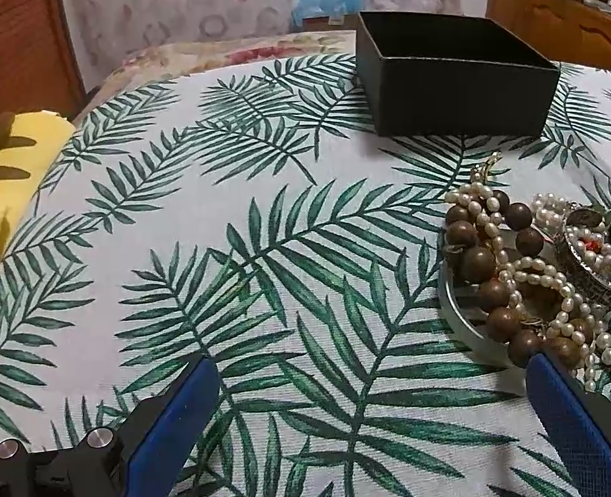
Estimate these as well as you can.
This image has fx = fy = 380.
The point at (206, 79) has a depth from the camera of 33.6 cm.
Checking the point at (542, 325) against the point at (457, 494), the farther from the camera turns out to be the point at (542, 325).
The segment joining the point at (570, 459) and the point at (54, 169) has a length of 35.8 cm.
From the lens, the point at (54, 169) is about 26.4 cm away.
Of the point at (315, 358) and the point at (230, 129), the one nearer the lens is the point at (315, 358).
In this image, the depth of the point at (570, 459) is roughly 6.7 cm.
The distance separating the point at (315, 358) and the point at (457, 494) is roughly 7.4 cm.
Measured in 3D, the distance from the point at (542, 325) to the point at (230, 129) is 23.4 cm.
